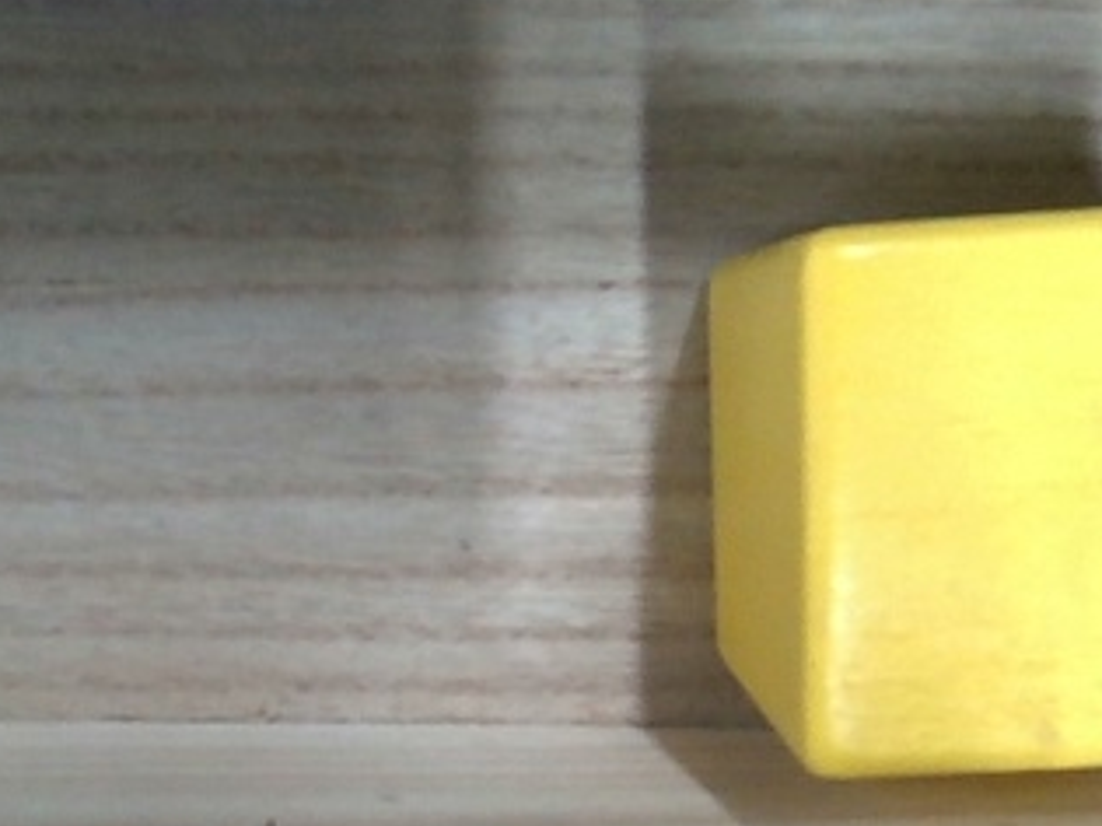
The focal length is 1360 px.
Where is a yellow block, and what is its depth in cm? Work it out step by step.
Pixel: (1054, 460)
Edge pixels: (1049, 214), (1070, 763)
Span in pixels = √((1070 - 1049)² + (763 - 214)²) = 549 px
Actual span ≈ 4.8 cm
Depth = focal length × actual span / span in pixels = 1360 × 4.8 / 549 = 11.9 cm
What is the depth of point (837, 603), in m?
0.119
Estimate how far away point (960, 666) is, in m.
0.119
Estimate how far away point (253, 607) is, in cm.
17.4
